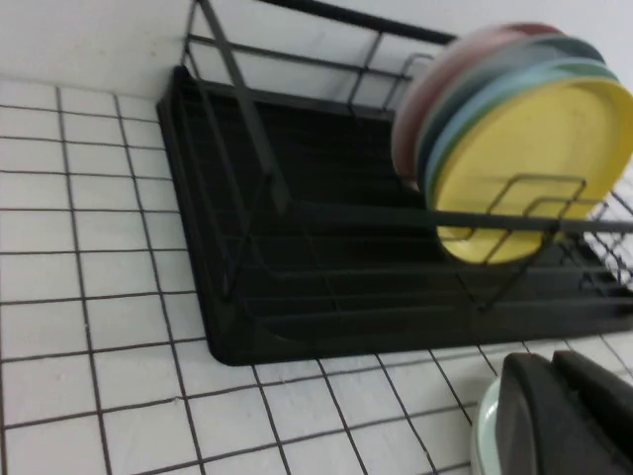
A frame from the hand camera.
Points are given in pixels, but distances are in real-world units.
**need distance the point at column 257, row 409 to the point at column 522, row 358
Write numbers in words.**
twenty-nine centimetres

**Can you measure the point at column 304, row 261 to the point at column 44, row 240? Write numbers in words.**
nineteen centimetres

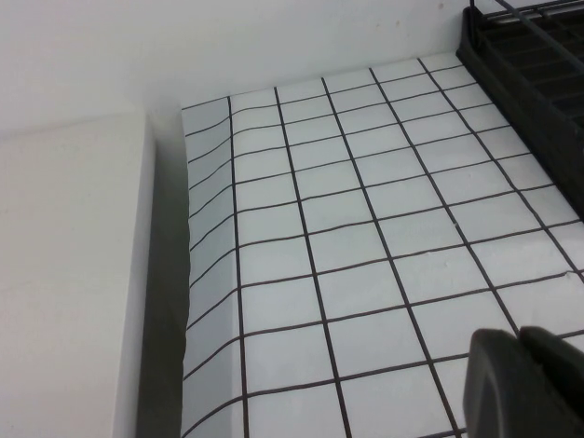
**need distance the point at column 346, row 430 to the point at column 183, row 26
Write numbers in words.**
forty centimetres

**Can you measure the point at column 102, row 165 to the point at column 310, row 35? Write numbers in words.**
twenty-three centimetres

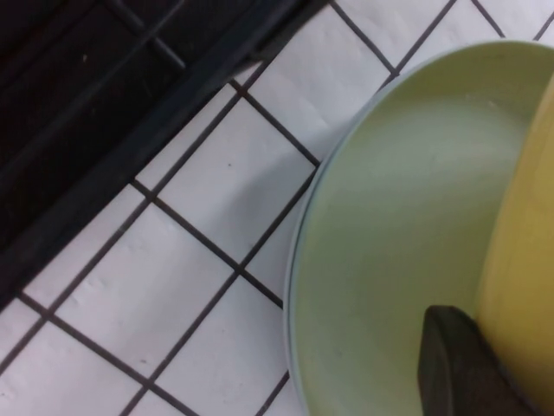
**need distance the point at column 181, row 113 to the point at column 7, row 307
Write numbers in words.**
eight centimetres

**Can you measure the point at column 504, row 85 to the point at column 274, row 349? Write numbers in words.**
thirteen centimetres

